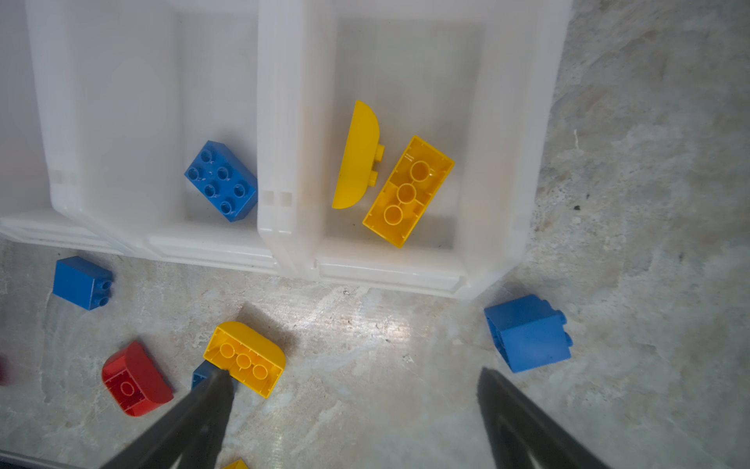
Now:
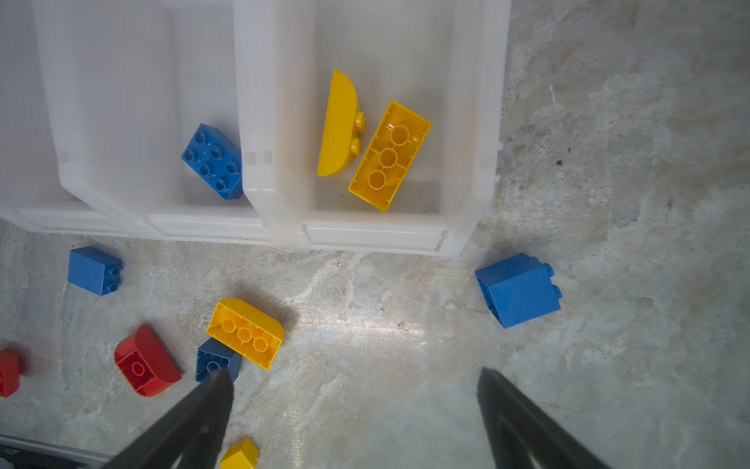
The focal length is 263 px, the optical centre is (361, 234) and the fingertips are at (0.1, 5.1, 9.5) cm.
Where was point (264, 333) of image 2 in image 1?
[264, 360]
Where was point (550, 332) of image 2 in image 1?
[554, 373]
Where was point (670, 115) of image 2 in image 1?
[690, 169]
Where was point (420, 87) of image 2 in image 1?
[442, 119]
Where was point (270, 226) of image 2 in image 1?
[280, 260]
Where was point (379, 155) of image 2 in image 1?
[398, 190]
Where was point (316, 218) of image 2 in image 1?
[328, 253]
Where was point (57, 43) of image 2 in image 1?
[53, 51]
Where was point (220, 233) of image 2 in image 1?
[223, 259]
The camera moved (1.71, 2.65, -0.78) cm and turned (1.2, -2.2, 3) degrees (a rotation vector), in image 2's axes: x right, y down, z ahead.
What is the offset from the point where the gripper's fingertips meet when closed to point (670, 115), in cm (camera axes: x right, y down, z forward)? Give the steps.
In image 1: (690, 169)
Lens distortion: small
With the camera's turn undone = (690, 169) rotated by (-1.2, 2.2, -3) degrees = (711, 154)
Disparity in x = 711 - 670 = 41 px
Pixels from centre = 711 - 361 = 350 px
Depth = (focal length × move right - pixels from centre × move ahead) / disparity = (263 × 1.71 - 350 × (-0.78)) / 41 = (449.73 - (-273)) / 41 = 722.73 / 41 = 17.6 cm
Right of the camera ≈ 20.8 cm
Down from the camera ≈ -7.5 cm
Offset = (right, down, depth) - fingertips = (20.8, -7.5, 17.6) - (0.1, 5.1, 9.5) = (20.7, -12.6, 8.1) cm
Between the fingers? no
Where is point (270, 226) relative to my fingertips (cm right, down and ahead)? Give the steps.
In image 1: (280, 260)
Lens distortion: small
With the camera's turn undone = (280, 260) rotated by (-1.2, 2.2, -3) degrees = (292, 269)
Disparity in y = 269 - 226 = 43 px
Pixels from centre = 269 - 234 = 35 px
Depth = (focal length × move down - pixels from centre × move ahead) / disparity = (263 × 2.65 - 35 × (-0.78)) / 43 = (696.95 - (-27.3)) / 43 = 724.25 / 43 = 16.8 cm
Right of the camera = (x - centre x) × depth / focal length = (270 - 361) × 16.8 / 263 = -5.8 cm
Down from the camera = (y - centre y) × depth / focal length = (226 - 234) × 16.8 / 263 = -0.5 cm
Offset = (right, down, depth) - fingertips = (-5.8, -0.5, 16.8) - (0.1, 5.1, 9.5) = (-5.9, -5.6, 7.3) cm
Between the fingers? no
